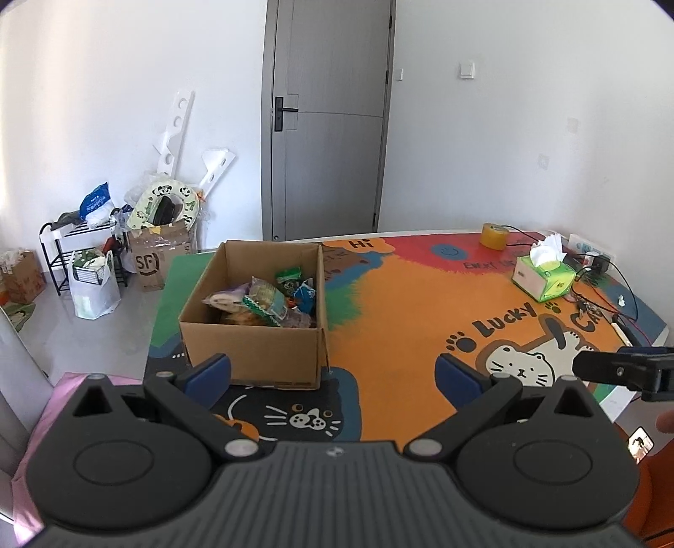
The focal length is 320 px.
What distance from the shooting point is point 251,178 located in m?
1.831

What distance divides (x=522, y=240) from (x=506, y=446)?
948 mm

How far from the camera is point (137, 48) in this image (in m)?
1.166

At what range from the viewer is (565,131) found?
749 mm

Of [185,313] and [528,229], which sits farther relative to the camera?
[528,229]

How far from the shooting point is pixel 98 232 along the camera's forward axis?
1.509 meters

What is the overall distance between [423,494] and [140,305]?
187.9 centimetres

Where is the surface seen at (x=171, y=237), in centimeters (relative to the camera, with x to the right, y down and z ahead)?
(-88.6, -24.2, 154.4)

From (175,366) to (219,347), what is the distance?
11.2 cm

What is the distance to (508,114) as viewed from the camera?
0.975 meters

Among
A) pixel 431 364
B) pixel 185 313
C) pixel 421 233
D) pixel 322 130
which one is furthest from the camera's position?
pixel 322 130

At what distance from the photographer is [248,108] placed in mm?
1608

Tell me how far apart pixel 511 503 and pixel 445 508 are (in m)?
0.013

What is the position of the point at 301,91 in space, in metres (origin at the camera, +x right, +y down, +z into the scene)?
(-0.197, -1.163, 1.657)

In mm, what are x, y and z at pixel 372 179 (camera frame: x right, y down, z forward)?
(269, -719, 2105)

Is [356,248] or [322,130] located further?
[322,130]

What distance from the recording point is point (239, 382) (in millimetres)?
329

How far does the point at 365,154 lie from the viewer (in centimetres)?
199.1

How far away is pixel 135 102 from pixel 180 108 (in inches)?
11.96

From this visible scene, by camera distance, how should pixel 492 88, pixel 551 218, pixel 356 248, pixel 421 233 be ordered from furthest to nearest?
pixel 492 88
pixel 551 218
pixel 421 233
pixel 356 248

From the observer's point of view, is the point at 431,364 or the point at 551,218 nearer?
the point at 431,364

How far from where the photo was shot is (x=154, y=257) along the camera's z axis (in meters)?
1.561

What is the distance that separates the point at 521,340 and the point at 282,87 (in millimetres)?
1831
